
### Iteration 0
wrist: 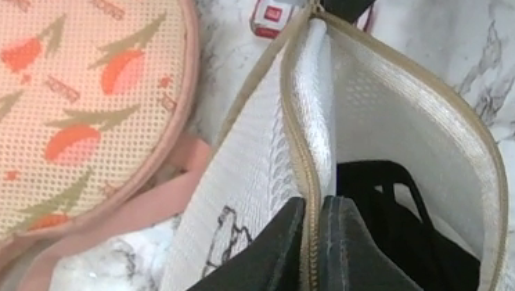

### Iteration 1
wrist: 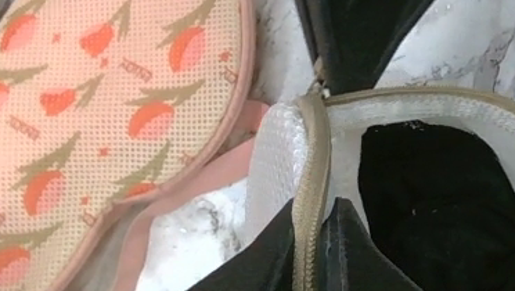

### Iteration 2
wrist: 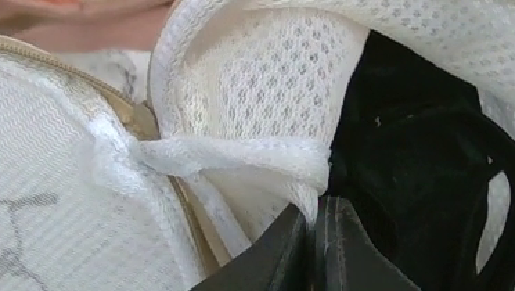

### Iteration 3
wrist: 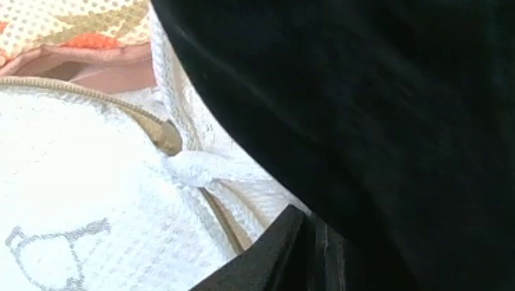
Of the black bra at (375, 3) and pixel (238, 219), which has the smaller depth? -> The black bra at (375, 3).
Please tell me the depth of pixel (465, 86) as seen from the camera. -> 7.4 cm.
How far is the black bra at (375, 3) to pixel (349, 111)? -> 1.5 cm.
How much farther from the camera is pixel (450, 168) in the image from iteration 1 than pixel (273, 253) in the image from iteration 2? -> 22.5 cm.
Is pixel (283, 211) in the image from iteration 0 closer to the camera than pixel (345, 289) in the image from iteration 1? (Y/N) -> N.
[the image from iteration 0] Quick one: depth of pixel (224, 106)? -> 37.7 cm.
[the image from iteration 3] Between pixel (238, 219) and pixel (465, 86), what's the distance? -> 16.2 cm.
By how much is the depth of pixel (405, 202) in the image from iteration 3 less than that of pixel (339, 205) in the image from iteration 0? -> 5.2 cm.
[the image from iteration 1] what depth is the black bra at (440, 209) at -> 33.3 cm.
